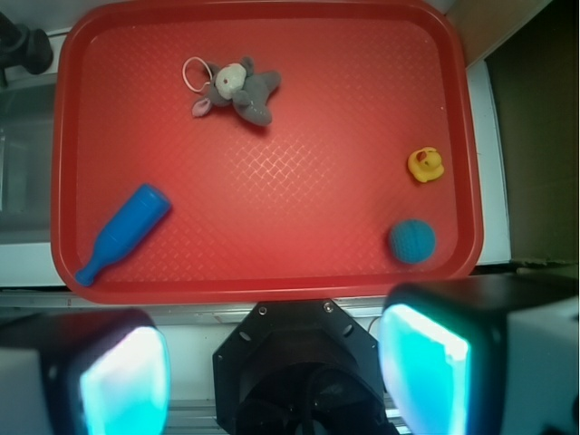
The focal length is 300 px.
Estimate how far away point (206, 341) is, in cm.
27.6
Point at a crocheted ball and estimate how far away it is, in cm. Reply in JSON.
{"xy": [412, 241], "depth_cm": 25.7}
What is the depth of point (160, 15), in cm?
28.7
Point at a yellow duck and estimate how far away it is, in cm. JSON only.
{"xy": [425, 163], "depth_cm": 27.7}
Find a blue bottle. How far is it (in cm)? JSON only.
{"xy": [122, 234], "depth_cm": 25.4}
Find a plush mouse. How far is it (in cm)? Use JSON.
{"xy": [236, 89], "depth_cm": 24.9}
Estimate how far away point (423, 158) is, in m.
0.279
